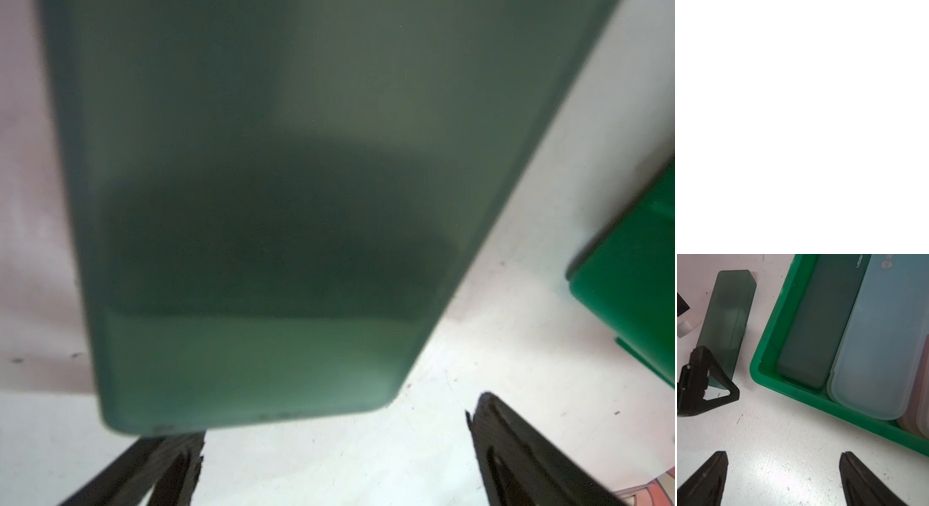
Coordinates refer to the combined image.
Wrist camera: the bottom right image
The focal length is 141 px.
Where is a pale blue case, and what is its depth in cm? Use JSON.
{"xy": [881, 341], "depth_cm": 16.8}
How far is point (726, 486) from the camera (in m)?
0.21
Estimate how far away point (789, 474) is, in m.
0.19
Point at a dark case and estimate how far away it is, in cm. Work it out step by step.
Position in the image: (816, 326)
Edge pixels: (797, 307), (846, 323)
Size in pixels = √((846 - 797)² + (323 - 307)²) = 52 px
Real size ≈ 7.0 cm
Distance = focal length · real size / size in pixels = 141 · 7.0 / 52 = 19.0 cm
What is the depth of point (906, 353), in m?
0.15
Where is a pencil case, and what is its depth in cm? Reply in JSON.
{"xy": [726, 319], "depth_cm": 24.3}
